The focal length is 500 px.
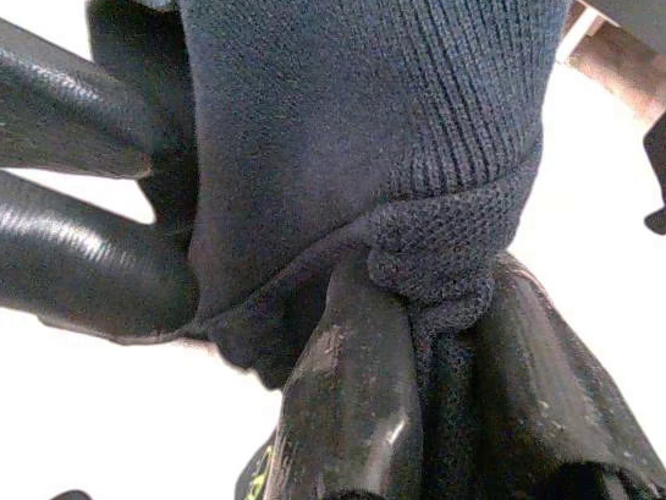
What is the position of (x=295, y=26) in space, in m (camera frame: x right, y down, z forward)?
(-0.006, -0.034, 0.074)

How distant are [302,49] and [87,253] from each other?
0.048 meters

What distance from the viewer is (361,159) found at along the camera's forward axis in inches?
2.96

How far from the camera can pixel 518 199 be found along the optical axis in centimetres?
6.3

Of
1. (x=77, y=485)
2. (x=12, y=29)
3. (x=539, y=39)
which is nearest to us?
(x=539, y=39)

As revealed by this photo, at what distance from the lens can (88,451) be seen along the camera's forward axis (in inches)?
25.28

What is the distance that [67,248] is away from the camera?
75mm

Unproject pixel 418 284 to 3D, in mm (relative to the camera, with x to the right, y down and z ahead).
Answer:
(12, 5, 68)

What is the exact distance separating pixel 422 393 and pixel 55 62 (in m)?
0.092

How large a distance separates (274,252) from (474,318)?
0.169 ft

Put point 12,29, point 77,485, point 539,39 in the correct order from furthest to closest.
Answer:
point 77,485 > point 12,29 > point 539,39

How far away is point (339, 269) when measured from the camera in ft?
0.265

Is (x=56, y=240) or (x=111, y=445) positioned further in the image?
(x=111, y=445)

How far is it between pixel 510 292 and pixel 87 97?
0.288 feet

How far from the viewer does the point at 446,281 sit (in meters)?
0.067

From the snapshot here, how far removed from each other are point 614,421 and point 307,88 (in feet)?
0.208

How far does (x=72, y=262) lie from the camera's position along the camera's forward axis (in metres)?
0.076

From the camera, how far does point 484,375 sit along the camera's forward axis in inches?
2.49

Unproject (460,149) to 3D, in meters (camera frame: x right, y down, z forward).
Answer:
(0.016, -0.013, 0.062)

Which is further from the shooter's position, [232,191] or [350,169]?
[232,191]

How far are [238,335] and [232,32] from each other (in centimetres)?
7.1

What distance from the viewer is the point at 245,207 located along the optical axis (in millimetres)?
104

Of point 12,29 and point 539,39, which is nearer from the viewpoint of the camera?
point 539,39
